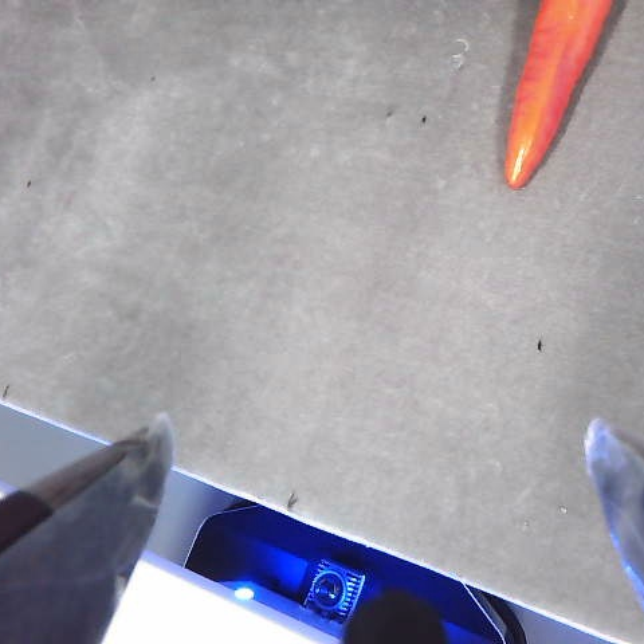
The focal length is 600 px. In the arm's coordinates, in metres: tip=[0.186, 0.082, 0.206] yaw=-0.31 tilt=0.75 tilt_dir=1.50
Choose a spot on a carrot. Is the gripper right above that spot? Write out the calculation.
Carrot: at (569, 26)
Going straight down, the gripper lands at: (463, 498)
Error right in the image: about 0.074 m
Error up in the image: about 0.255 m
Image right, in the arm's axes = (cos(yaw), sin(yaw)) = (cos(-0.31), sin(-0.31)) = (0.952, -0.305)
Image up, in the arm's axes = (-sin(yaw), cos(yaw)) = (0.305, 0.952)
Move = error right * image right + error up * image up = 0.074 * (0.952, -0.305) + 0.255 * (0.305, 0.952) = (0.148, 0.220) m
Goal = tip + move = (0.186, 0.082) + (0.148, 0.220) = (0.334, 0.302) m
Length of the move = sqrt(0.148^2 + 0.220^2) = 0.265 m
Lined up (within 0.02 m)? 0.265 >= 0.02, so no
